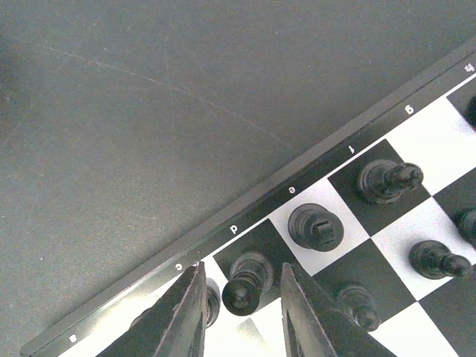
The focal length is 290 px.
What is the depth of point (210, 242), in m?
0.134
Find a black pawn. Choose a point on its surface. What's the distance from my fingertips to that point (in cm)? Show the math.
Where the fingertips would meet: at (243, 280), depth: about 9.6 cm
Black pawn: at (432, 259), depth: about 11.0 cm
Forward = object depth - fingertip depth = 11.0 - 9.6 = 1.4 cm
Right of the fingertips: about 7.3 cm
Down from the fingertips: about -0.2 cm
Total distance = sqrt(forward^2 + right^2 + down^2) = sqrt(1.4^2 + 7.3^2 + (-0.2)^2) = 7.4 cm
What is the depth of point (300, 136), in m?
0.149
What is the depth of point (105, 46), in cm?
17.1
